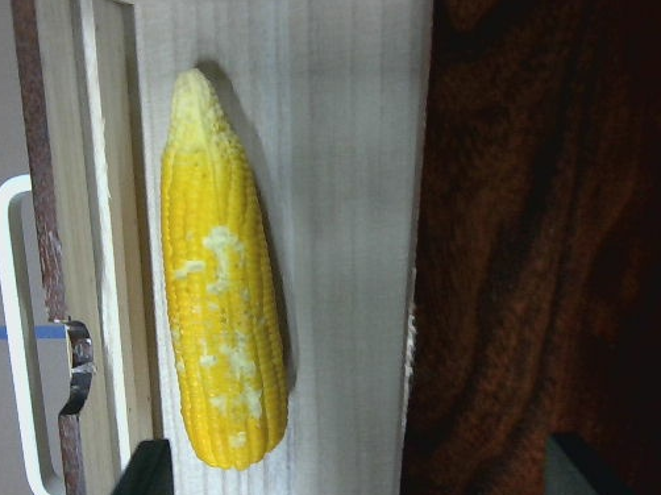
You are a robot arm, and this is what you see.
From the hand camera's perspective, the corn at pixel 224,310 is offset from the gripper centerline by 1.5 cm up.
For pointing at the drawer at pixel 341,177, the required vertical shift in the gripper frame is up.
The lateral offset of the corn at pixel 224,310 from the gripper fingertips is 4.7 cm to the left.
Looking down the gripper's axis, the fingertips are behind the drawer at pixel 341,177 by 13.7 cm.
